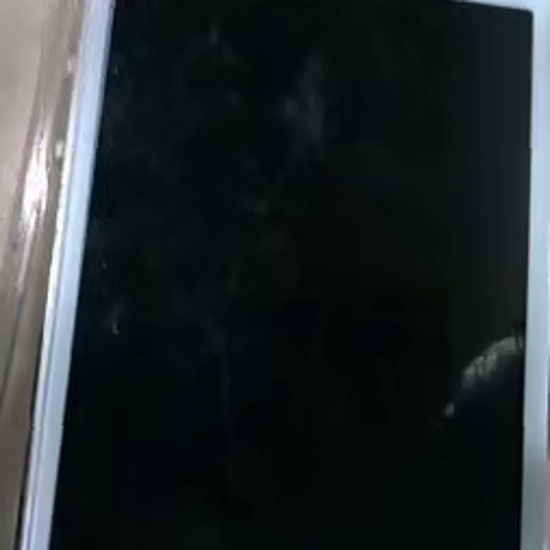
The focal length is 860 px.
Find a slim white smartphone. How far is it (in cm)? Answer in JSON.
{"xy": [281, 540], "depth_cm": 8.8}
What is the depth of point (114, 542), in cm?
8.5
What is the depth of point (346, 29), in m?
0.098
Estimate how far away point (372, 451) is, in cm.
9.0
